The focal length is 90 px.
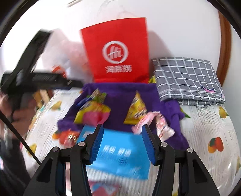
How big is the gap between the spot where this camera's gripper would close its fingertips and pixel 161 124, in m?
0.111

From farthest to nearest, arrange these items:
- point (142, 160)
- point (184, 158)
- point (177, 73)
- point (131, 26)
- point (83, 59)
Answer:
point (83, 59), point (177, 73), point (131, 26), point (142, 160), point (184, 158)

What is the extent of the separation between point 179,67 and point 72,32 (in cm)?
55.7

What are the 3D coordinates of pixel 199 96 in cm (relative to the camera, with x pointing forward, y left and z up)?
(23.0, -25.7, 2.0)

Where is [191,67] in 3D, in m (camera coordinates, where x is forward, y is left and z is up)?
(0.312, -0.312, 0.157)

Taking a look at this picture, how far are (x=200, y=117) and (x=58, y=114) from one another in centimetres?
53.7

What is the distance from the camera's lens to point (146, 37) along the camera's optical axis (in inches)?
9.11

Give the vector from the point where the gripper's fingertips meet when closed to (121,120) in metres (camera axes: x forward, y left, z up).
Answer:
(0.136, 0.003, -0.015)

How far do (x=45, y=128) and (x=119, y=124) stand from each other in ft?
0.993

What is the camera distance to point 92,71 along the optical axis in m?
0.356

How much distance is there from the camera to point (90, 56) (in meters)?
0.305

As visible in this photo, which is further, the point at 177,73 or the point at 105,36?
the point at 177,73

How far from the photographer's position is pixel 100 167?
0.128 meters

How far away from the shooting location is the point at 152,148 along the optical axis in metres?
0.074

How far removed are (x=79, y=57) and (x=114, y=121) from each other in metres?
0.311

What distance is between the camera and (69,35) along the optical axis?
1.136 feet

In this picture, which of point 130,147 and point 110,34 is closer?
point 130,147

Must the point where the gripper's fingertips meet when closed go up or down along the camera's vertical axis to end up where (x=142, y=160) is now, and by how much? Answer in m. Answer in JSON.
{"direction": "down", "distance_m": 0.060}

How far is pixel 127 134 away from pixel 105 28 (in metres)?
0.311

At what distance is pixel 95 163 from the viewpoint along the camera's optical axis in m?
0.134

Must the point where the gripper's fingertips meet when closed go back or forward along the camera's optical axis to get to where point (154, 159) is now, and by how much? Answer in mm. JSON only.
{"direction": "back", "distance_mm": 65}

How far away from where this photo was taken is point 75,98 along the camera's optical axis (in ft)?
1.244

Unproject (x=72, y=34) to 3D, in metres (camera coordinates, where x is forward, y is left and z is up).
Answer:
(0.346, 0.269, 0.365)

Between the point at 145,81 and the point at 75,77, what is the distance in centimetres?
29.2

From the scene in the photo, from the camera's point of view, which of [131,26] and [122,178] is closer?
[122,178]

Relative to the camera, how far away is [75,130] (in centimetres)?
23.6

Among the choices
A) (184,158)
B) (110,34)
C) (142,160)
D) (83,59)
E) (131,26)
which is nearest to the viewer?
(184,158)
